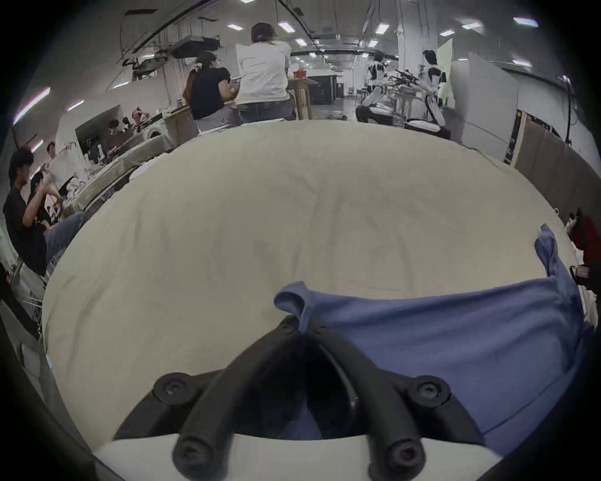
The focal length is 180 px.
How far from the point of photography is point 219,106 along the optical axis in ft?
3.461

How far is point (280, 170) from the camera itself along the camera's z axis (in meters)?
0.313

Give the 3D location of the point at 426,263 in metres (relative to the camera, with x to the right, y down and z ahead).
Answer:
(0.127, 0.023, 0.152)

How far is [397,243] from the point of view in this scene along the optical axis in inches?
6.83

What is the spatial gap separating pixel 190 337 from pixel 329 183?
0.265 meters

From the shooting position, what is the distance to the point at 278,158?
1.189 ft

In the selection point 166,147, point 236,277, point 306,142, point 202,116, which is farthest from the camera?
point 166,147

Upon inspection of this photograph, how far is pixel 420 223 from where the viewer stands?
19.2cm

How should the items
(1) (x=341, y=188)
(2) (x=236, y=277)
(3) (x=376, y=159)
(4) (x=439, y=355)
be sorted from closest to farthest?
(4) (x=439, y=355) < (2) (x=236, y=277) < (1) (x=341, y=188) < (3) (x=376, y=159)

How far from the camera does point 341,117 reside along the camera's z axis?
124.35 inches

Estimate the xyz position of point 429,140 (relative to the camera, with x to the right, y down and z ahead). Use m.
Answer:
(0.507, -0.395, 0.508)

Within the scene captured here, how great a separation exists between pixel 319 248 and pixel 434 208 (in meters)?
0.191

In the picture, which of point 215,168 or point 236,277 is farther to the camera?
point 215,168

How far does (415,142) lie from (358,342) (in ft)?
2.082

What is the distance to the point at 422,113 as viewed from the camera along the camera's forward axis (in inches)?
85.61

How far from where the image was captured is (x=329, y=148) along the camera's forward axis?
39.1 cm

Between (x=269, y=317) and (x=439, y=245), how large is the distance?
19.4 cm

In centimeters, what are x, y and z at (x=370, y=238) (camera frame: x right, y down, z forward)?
(7.4, -0.2, 18.1)

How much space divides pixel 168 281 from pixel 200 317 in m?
0.068

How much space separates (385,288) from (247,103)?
128.3 cm

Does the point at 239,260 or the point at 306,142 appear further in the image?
the point at 306,142

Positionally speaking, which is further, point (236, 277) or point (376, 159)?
point (376, 159)

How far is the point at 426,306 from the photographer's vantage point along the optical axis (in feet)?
0.362
